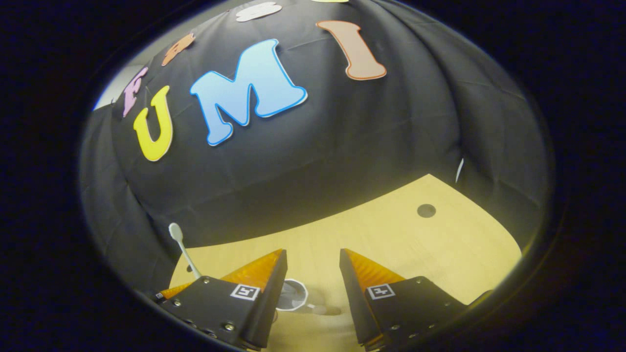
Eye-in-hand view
**Question:** How much larger is the depth of the surface at (x=223, y=231) than that of the desk located at (x=391, y=234) in centimeters? Digits only.
**Answer:** 21.7

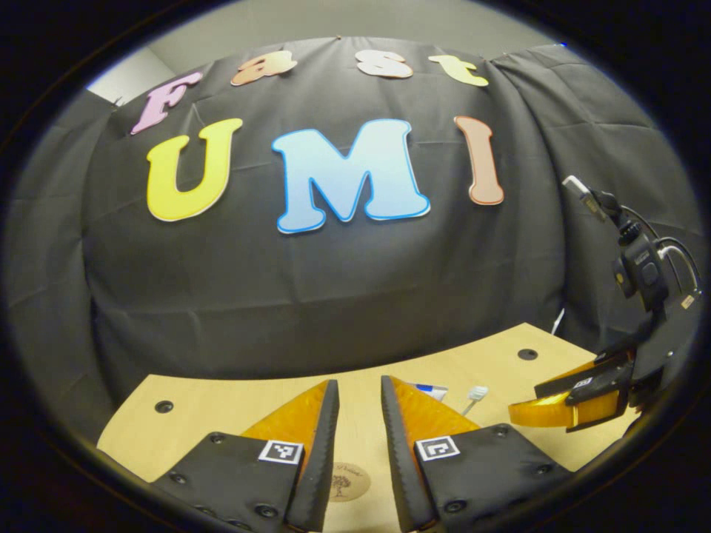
**Question:** How much larger is the depth of the surface at (x=463, y=323) than that of the surface at (x=295, y=110) in centimeters? Digits only.
**Answer:** 19.6

